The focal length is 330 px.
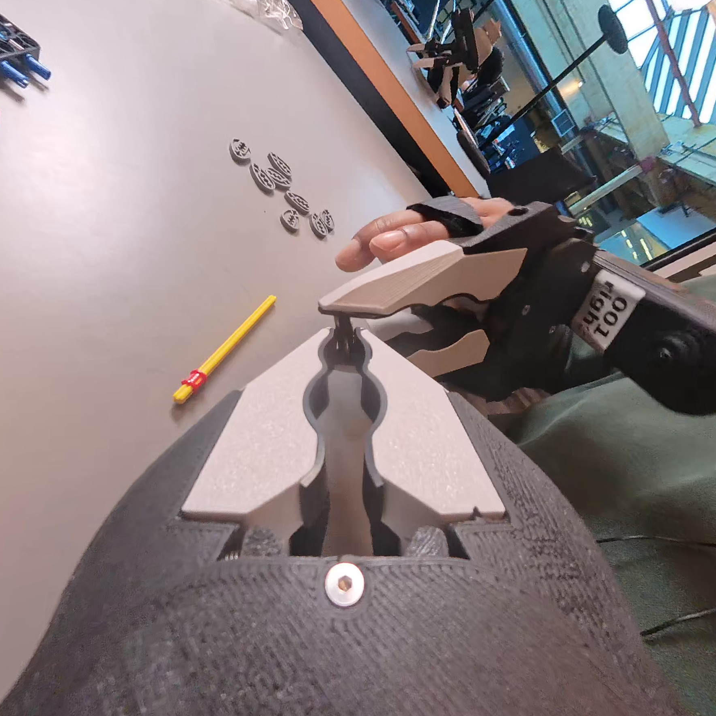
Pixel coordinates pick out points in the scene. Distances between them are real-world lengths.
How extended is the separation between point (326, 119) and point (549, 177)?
958mm

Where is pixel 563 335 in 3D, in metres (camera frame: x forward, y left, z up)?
(0.372, -0.227, 0.026)

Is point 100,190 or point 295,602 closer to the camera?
point 295,602

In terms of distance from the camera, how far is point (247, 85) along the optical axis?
0.296m

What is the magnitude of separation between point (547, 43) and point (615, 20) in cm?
225.0

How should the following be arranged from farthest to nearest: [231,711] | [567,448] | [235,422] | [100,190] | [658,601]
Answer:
[567,448] > [658,601] > [100,190] > [235,422] > [231,711]

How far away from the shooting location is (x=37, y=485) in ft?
0.296

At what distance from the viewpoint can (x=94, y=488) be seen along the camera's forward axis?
0.325 ft

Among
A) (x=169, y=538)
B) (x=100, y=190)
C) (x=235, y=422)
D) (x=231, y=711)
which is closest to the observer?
(x=231, y=711)

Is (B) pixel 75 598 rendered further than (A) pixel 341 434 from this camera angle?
No

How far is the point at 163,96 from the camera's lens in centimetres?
20.7

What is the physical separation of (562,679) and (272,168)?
30.1 centimetres

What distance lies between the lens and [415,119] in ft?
1.825

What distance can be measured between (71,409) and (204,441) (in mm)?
62

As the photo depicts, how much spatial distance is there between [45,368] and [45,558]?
5.7 centimetres

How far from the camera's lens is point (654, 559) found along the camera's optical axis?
18.2 centimetres

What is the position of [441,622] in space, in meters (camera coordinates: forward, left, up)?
(0.046, -0.012, -0.037)

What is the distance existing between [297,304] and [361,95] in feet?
1.773

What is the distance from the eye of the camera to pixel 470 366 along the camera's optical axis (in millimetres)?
197

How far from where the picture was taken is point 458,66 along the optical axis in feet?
2.947

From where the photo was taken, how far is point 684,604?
16.5 centimetres

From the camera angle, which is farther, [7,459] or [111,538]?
[7,459]

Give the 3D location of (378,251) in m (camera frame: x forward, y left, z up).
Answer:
(0.159, -0.009, 0.051)
